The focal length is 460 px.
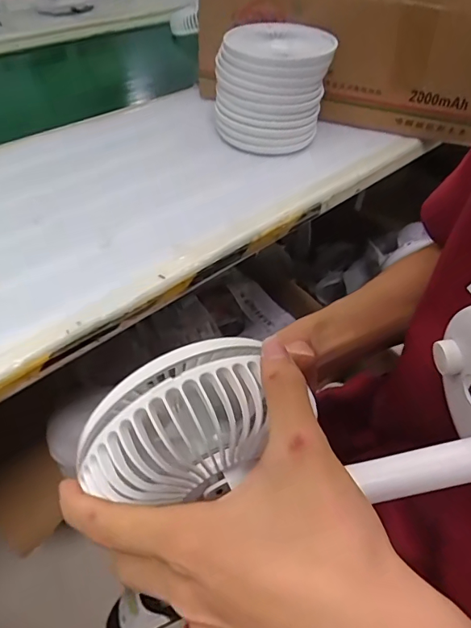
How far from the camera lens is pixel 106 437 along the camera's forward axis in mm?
204

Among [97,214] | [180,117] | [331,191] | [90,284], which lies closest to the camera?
[90,284]

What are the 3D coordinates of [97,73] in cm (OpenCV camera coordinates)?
(-29.6, -51.4, 97.5)

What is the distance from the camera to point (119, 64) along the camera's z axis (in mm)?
973

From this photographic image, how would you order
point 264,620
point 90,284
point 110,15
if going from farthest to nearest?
point 110,15 > point 90,284 > point 264,620

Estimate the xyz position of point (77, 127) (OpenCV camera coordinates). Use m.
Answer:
(-0.207, -0.245, 0.600)

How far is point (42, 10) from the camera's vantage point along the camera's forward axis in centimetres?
93.3

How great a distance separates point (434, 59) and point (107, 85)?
2.375 feet

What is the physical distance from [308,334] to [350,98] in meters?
0.433

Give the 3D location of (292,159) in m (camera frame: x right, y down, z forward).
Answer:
(0.073, -0.199, 0.587)

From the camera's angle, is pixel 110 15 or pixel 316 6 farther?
pixel 110 15

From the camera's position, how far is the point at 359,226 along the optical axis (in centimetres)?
137.6

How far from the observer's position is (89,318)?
38.3 centimetres

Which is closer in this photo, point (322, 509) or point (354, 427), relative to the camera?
point (322, 509)

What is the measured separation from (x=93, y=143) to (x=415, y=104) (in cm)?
42.6

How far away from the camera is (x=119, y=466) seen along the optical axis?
0.202 meters

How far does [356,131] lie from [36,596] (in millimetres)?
1013

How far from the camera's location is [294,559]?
6.51 inches

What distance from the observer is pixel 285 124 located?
56.2cm

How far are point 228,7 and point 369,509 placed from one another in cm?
61.6

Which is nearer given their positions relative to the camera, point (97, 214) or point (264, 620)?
point (264, 620)

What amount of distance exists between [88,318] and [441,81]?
1.730ft

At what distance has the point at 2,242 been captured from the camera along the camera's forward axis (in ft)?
1.465
